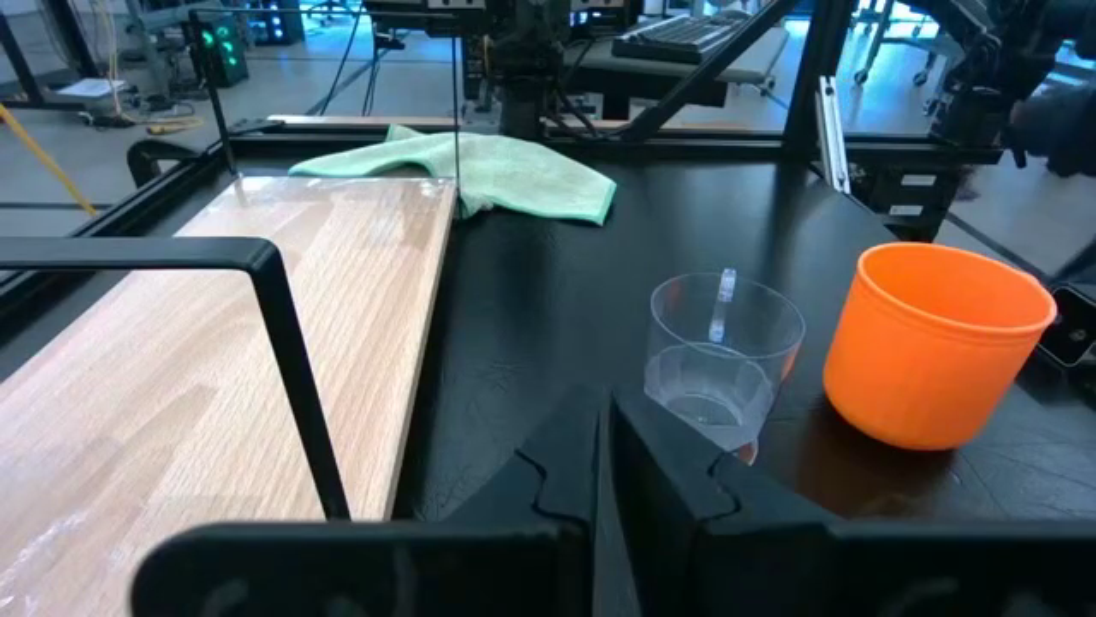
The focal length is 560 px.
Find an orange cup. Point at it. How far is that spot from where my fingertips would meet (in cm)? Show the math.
Where the fingertips would meet: pixel (603, 411), depth ≈ 11.0 cm
Orange cup: pixel (927, 336), depth ≈ 25.7 cm
Ahead = object depth - fingertip depth = 25.7 - 11.0 = 14.7 cm
Right of the fingertips ≈ 16.5 cm
Down from the fingertips ≈ -0.9 cm
Total distance = √(ahead² + right² + down²) = √(14.7² + 16.5² + (-0.9)²) = 22.1 cm
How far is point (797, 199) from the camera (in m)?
0.591
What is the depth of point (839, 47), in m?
0.645
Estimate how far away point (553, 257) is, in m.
0.471
